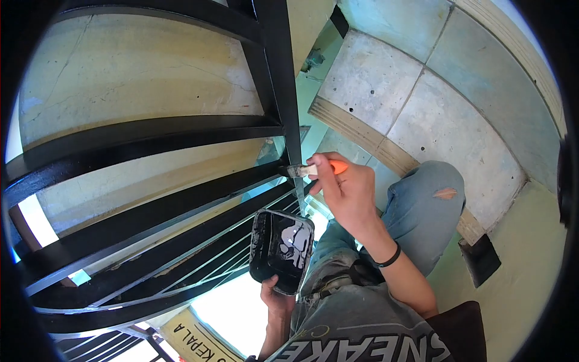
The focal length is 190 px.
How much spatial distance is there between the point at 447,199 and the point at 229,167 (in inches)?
14.50

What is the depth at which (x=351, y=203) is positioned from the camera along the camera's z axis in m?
0.234

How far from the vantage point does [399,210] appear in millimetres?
290

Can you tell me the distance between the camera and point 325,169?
24.0cm

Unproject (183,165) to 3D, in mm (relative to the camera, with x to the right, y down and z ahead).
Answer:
(-140, -22, 217)

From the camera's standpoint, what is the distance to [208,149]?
0.789ft

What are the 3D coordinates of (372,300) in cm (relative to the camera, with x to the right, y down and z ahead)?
(15.5, 22.0, 26.6)

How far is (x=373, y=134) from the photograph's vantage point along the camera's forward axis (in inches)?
15.05

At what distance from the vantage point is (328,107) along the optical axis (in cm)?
41.9

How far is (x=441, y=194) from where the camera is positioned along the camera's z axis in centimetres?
20.6

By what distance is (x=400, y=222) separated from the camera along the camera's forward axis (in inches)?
11.22

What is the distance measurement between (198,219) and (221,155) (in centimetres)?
14.6

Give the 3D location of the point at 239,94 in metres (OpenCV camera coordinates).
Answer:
(-0.066, -0.115, 0.219)

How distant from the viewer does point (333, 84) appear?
1.273 ft

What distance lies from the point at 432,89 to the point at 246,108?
1.256 ft
